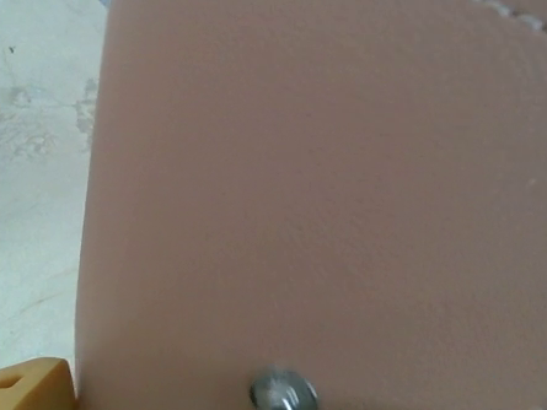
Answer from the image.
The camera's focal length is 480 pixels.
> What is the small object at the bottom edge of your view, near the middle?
It is a shiny, rounded metal stud or snap.
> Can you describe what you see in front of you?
A smooth, pinkish-tan, leather-like item fills most of my view, with light stitching at the top right and a shiny metal stud at the bottom. To its left is a pale, mottled surface, and an orange-yellow piece that may be part of my gripper shows in the bottom-left corner.
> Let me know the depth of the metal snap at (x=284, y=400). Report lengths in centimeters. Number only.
6.6
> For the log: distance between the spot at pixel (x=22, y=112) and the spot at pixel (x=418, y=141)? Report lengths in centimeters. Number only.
45.4
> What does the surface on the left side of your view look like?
Pale, mottled and stone-like
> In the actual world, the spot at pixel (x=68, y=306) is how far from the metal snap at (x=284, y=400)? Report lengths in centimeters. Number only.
32.4
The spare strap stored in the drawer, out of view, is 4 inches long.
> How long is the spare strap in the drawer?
The spare strap is 4 inches long.
